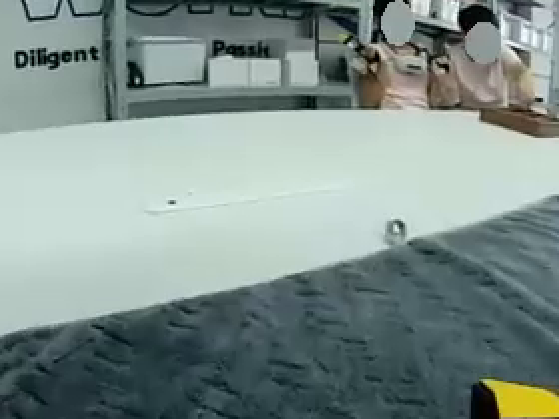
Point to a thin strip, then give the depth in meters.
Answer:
[216,200], 0.468 meters

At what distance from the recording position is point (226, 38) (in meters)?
2.703

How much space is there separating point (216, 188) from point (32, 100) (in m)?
2.282

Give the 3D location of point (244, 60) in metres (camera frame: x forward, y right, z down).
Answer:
(2.370, -0.191, -0.872)

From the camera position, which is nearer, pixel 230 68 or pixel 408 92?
pixel 408 92

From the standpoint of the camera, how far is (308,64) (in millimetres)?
2681

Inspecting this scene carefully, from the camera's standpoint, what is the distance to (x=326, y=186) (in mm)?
529

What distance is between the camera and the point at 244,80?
241.4 centimetres

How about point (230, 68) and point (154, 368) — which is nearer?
point (154, 368)

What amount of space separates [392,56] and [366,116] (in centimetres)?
82.1

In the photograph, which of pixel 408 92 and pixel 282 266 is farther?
pixel 408 92

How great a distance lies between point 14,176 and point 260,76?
2.180 metres

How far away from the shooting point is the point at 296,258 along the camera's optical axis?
350mm

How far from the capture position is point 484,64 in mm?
1782

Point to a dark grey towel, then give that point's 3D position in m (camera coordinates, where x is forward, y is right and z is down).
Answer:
(278, 404), at (0.195, 0.002, 0.097)

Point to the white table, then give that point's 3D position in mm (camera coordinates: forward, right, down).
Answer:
[76,206], at (426, -221, -3)

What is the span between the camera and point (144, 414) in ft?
0.584

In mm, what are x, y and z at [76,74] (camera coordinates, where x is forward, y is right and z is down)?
(2280, -1222, -834)

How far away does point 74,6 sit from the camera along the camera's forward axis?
6.985 feet

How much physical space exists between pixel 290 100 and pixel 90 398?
296.4 cm
